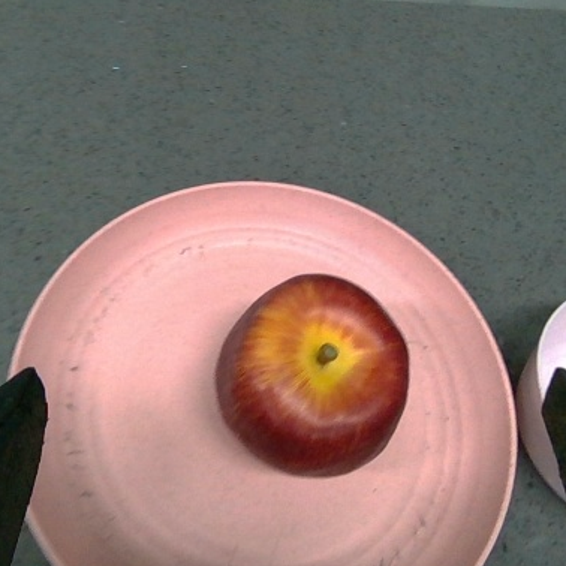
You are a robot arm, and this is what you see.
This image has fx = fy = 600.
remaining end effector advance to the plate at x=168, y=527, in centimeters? 8.8cm
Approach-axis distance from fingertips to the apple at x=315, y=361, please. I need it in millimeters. 99mm
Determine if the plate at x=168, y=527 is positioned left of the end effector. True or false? true
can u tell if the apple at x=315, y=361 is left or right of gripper right
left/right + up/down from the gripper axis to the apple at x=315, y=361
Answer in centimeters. right 2.1cm, then down 7.0cm
